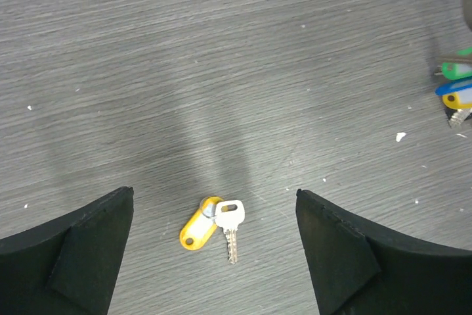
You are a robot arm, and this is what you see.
Operator: How much lateral travel brings the tool tip in line with the yellow-tagged key at [196, 233], in metres?
Robot: To line the gripper up with the yellow-tagged key at [196, 233], it needs to move 0.015 m left.
Operator: Distance the end effector must still advance to come level with the yellow-tagged key at [196, 233], in metres?
Robot: Counting only the direction the gripper points, the yellow-tagged key at [196, 233] is ahead of the jaw tips by 0.018 m.
